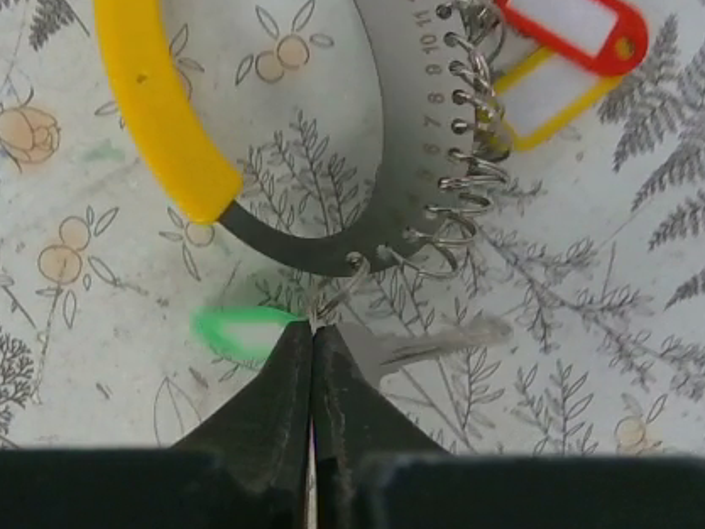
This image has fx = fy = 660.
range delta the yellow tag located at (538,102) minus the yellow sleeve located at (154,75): 2.8 cm
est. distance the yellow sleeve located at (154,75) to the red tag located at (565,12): 11.7 cm
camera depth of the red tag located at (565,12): 19.1 cm
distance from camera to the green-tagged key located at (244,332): 18.4 cm
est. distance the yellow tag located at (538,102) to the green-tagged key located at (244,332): 10.8 cm
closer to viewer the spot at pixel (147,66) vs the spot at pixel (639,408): the spot at pixel (147,66)
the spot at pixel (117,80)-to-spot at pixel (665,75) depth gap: 3.4 cm
